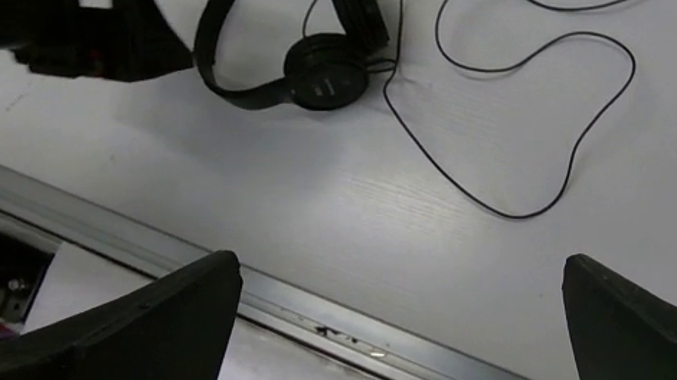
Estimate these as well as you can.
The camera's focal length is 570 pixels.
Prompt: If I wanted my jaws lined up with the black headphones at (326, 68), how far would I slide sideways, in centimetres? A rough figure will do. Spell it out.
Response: Seven centimetres left

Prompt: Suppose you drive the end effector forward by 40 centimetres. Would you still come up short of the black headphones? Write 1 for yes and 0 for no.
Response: 0

